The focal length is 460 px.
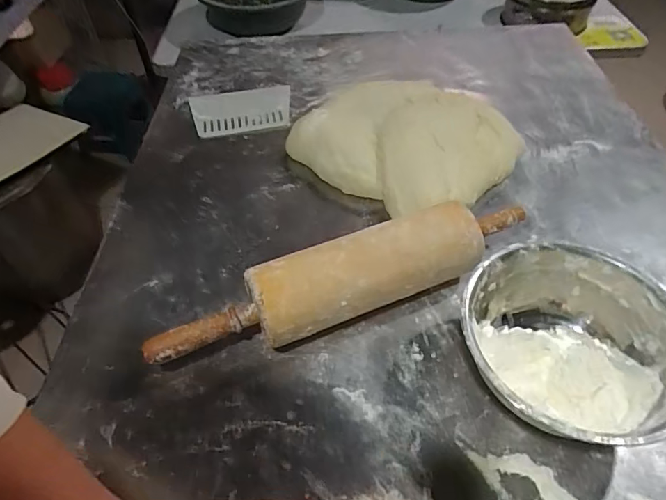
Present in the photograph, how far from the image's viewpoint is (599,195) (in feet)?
1.929

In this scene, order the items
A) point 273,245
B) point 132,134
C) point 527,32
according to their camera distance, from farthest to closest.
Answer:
point 132,134 > point 527,32 > point 273,245

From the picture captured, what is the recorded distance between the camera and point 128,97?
124.6 centimetres

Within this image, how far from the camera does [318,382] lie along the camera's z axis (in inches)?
17.81

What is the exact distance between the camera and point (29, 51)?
3.687 feet

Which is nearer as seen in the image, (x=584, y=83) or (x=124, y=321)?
(x=124, y=321)

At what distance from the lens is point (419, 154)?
0.568 metres

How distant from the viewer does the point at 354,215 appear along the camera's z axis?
590mm

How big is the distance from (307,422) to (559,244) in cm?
29.5

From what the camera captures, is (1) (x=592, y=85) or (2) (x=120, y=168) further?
(2) (x=120, y=168)

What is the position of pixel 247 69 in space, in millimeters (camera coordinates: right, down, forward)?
(-136, -286, 724)

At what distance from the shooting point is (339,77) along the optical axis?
73.7cm

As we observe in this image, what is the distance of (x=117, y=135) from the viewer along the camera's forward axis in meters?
1.383

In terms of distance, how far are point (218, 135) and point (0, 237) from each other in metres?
0.723

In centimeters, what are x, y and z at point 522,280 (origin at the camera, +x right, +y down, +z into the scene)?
(19.4, 3.2, 47.6)

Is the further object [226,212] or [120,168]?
[120,168]

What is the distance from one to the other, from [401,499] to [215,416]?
18.1 centimetres

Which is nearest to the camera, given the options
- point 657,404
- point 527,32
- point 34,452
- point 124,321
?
point 34,452

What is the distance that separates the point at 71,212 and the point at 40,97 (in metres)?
0.314

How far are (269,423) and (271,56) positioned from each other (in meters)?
0.567

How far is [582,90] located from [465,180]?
0.272 meters

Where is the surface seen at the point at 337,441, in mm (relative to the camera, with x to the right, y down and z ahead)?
(4, 174, 417)

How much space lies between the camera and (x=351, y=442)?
41.6cm
